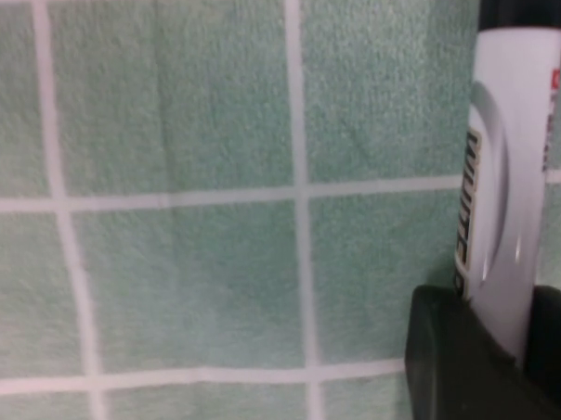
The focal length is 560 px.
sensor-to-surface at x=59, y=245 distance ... 11.8 cm
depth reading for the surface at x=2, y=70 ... 11.2 cm
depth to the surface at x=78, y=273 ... 11.9 cm
